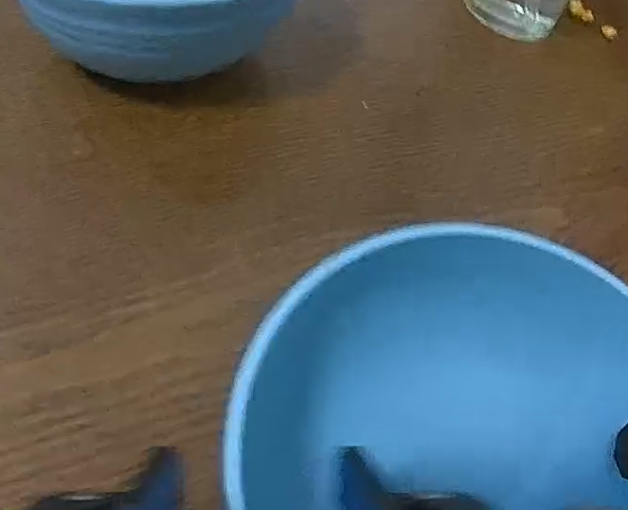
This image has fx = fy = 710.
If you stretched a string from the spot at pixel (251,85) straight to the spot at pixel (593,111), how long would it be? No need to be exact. 20 cm.
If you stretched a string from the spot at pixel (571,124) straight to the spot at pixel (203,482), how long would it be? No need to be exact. 28 cm.
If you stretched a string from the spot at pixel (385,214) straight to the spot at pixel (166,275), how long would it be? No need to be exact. 10 cm.
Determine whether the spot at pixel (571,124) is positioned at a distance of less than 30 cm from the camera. No.
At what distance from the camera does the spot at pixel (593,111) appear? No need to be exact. 39 cm.
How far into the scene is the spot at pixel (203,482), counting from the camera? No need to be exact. 22 cm.
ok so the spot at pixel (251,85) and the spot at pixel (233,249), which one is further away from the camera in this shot The spot at pixel (251,85).
